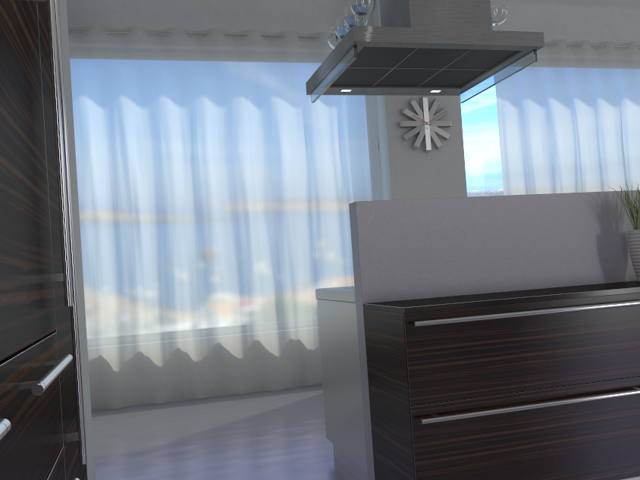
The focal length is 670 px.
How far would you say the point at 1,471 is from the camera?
1023 mm

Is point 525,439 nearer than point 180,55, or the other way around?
point 525,439

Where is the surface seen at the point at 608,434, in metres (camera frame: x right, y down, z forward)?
(1.15, 0.78, 2.65)

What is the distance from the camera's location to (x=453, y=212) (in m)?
3.05

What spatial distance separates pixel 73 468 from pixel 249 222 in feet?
13.0

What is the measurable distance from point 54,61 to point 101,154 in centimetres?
391

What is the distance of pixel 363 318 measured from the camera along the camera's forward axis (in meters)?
2.92

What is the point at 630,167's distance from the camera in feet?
22.5

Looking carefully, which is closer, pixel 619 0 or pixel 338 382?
pixel 338 382

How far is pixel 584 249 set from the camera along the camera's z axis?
10.6 ft

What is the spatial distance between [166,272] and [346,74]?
2696 mm

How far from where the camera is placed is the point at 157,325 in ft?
18.1

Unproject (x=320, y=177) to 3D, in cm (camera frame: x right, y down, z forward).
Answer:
(0, -56, 600)

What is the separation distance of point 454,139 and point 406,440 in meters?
4.21

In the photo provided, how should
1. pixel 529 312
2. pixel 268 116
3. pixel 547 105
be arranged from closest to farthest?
pixel 529 312
pixel 268 116
pixel 547 105

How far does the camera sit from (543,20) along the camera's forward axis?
6.74 metres

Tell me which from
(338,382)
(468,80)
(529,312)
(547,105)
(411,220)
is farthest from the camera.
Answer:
(547,105)

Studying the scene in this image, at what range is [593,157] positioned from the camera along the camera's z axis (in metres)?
6.68

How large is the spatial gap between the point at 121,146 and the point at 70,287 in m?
4.06

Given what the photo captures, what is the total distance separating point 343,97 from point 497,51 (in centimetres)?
285

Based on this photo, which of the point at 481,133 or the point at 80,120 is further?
the point at 481,133

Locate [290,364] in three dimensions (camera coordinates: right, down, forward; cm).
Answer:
(-26, 108, 582)

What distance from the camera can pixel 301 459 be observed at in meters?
3.60
